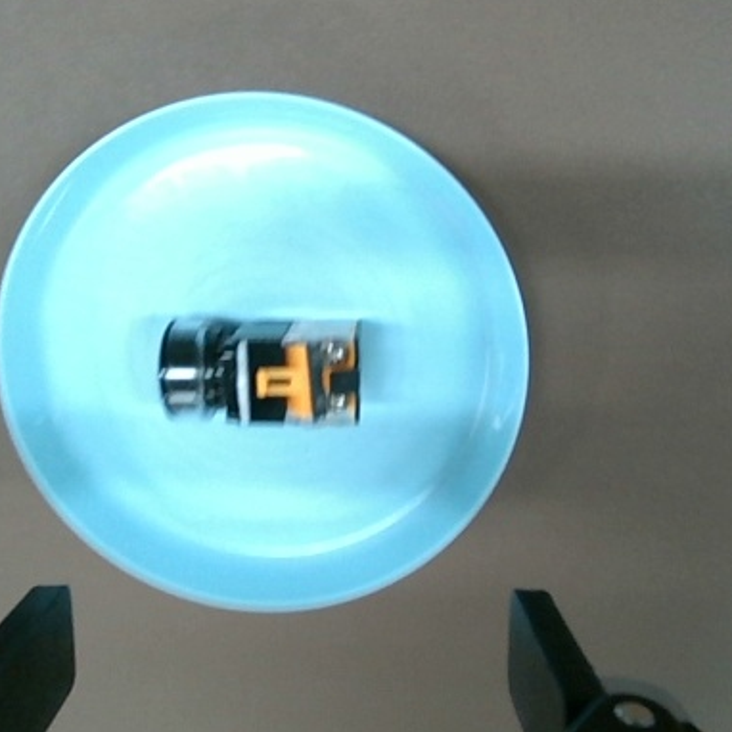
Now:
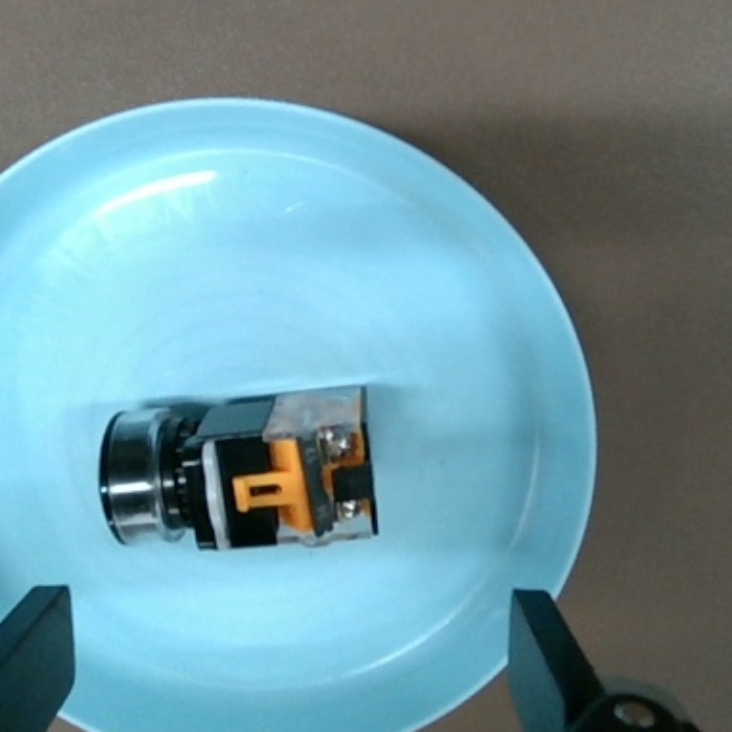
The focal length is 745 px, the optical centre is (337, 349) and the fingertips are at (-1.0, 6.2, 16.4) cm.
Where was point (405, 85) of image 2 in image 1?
[413, 97]
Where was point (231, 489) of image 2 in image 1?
[255, 379]
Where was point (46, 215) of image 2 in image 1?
[137, 166]
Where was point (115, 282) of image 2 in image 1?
[182, 221]
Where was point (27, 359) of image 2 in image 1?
[109, 274]
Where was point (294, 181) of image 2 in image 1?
[324, 160]
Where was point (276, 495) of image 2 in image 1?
[287, 387]
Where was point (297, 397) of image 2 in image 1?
[310, 322]
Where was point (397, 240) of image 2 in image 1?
[397, 213]
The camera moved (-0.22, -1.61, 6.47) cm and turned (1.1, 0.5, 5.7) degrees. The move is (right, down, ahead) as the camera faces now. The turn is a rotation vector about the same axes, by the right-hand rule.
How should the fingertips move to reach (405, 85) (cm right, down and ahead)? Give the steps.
Match in image 1: (413, 97)
Lens distortion: small
With the camera's turn undone = (413, 97) rotated by (-1.1, -0.5, -5.7) degrees = (381, 107)
Shift in x = 381 − 405 = -24 px
Pixels from centre = 381 − 337 = 44 px
Depth = (focal length × move right − pixels from centre × move ahead) ÷ shift = (745 × (-0.22) − 44 × 6.47) ÷ (-24) = (-163.9 − 284.68) ÷ (-24) = -448.58 ÷ (-24) = 18.7 cm
Right of the camera = (x − centre x) × depth ÷ focal length = (405 − 337) × 18.7 ÷ 745 = 1.7 cm
Down from the camera = (y − centre y) × depth ÷ focal length = (85 − 349) × 18.7 ÷ 745 = -6.6 cm
From the fingertips = (right, down, depth) − fingertips = (1.7, -6.6, 18.7) − (-1.0, 6.2, 16.4) = (2.7, -12.8, 2.3) cm
If I closed now, would that point be between the fingertips? no
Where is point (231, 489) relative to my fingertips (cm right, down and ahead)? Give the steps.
Match in image 1: (255, 379)
Lens distortion: small
With the camera's turn undone = (255, 379) rotated by (-1.1, -0.5, -5.7) degrees = (252, 402)
Shift in y = 402 − 489 = -87 px
Pixels from centre = 402 − 349 = 53 px
Depth = (focal length × move down − pixels from centre × move ahead) ÷ shift = (745 × (-1.61) − 53 × 6.47) ÷ (-87) = (-1199.45 − 342.91) ÷ (-87) = -1542.36 ÷ (-87) = 17.7 cm
Right of the camera = (x − centre x) × depth ÷ focal length = (231 − 337) × 17.7 ÷ 745 = -2.5 cm
Down from the camera = (y − centre y) × depth ÷ focal length = (489 − 349) × 17.7 ÷ 745 = 3.3 cm
From the fingertips = (right, down, depth) − fingertips = (-2.5, 3.3, 17.7) − (-1.0, 6.2, 16.4) = (-1.5, -2.9, 1.3) cm
If I closed now, would that point be between the fingertips? no
